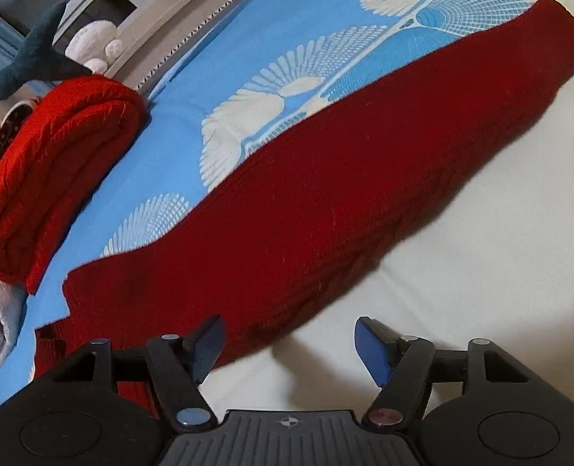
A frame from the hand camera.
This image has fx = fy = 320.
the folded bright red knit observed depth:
584 millimetres
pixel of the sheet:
(489, 258)
